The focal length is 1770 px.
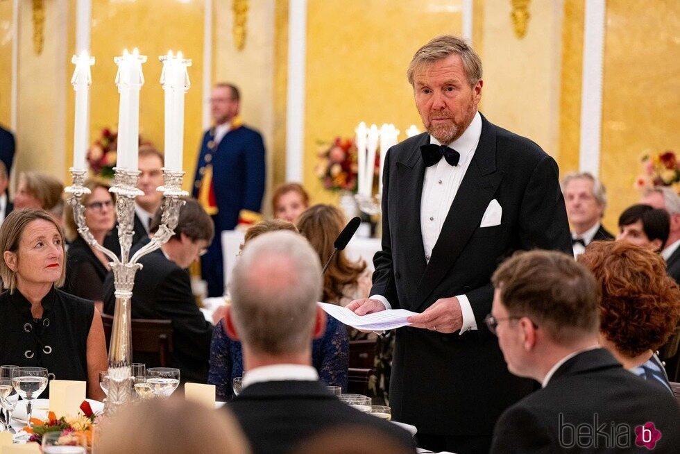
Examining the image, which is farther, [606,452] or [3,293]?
[3,293]

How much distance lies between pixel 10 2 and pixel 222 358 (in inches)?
526

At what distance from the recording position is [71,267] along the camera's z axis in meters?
8.86

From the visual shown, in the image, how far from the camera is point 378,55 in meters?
15.8

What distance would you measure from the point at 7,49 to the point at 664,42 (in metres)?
8.57

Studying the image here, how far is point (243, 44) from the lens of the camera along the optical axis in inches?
643

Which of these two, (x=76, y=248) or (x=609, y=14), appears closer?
(x=76, y=248)

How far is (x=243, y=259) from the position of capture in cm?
320

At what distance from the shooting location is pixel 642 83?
1324 centimetres

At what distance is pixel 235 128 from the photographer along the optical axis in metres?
15.8

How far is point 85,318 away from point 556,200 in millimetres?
2140

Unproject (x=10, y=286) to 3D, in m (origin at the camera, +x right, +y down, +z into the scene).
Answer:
(-1.23, 0.22, 6.59)

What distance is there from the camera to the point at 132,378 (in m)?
5.05

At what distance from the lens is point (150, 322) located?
7.78m

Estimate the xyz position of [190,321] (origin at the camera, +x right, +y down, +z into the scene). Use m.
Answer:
(-0.72, 0.46, 8.53)

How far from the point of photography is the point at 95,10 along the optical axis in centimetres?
1827

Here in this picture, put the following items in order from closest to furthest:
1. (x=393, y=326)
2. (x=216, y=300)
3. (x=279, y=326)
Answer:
(x=279, y=326), (x=393, y=326), (x=216, y=300)

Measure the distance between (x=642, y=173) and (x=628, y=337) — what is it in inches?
337

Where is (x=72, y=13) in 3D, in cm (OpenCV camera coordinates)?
(-277, -221, 1827)

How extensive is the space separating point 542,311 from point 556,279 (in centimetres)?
7

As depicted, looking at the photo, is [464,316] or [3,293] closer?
[464,316]

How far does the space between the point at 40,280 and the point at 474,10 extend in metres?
8.27

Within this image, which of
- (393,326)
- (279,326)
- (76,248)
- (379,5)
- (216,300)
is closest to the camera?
(279,326)
